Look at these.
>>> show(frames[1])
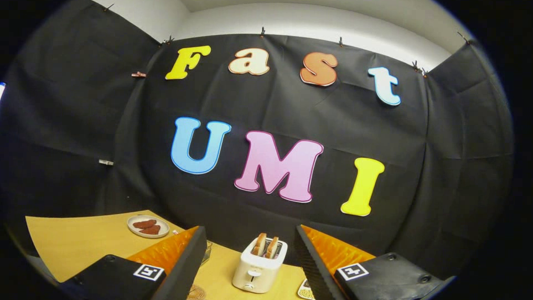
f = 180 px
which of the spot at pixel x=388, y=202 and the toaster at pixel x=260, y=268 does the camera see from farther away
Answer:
the spot at pixel x=388, y=202
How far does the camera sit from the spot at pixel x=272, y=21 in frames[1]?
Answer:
0.957 m
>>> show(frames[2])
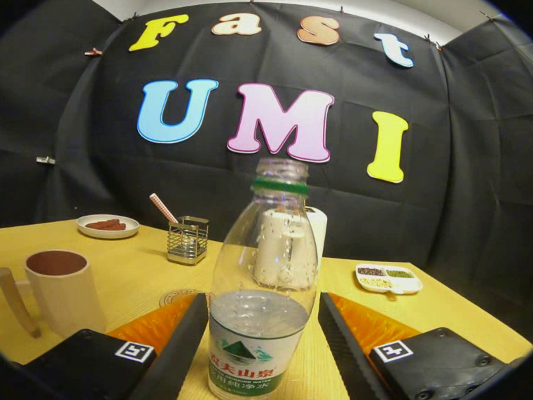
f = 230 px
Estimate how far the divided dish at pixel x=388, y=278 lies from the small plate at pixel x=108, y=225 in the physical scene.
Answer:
0.768 m
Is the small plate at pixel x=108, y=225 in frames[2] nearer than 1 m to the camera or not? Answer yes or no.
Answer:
yes
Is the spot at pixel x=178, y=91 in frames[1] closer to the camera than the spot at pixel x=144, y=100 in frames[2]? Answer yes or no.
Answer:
no
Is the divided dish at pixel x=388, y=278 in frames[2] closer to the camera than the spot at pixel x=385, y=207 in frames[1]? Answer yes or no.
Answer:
yes
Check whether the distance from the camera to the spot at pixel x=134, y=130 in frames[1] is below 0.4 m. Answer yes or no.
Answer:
no
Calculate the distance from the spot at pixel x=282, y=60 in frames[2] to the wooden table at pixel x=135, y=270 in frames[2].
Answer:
0.889 m
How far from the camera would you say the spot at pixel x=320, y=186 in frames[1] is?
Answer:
0.716 m
